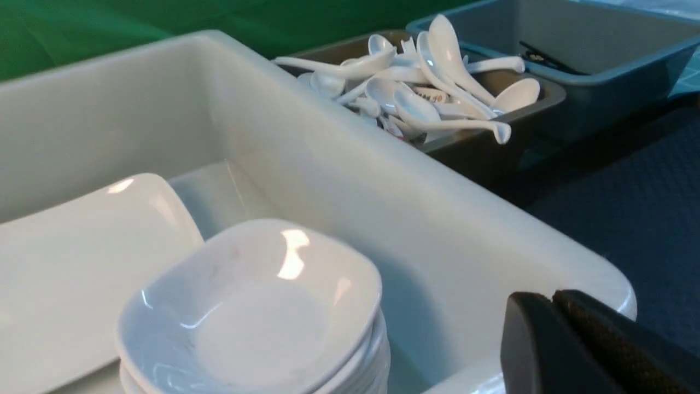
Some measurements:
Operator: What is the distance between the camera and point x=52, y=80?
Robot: 46.4 cm.
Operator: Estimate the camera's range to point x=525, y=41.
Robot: 74.8 cm.
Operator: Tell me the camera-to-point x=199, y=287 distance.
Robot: 28.3 cm.
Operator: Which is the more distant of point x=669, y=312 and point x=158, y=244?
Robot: Point x=158, y=244.
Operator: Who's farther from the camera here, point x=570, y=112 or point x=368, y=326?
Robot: Point x=570, y=112.
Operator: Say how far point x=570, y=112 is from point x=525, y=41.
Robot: 29.2 cm.
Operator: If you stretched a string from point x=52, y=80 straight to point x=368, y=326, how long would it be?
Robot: 40.4 cm.
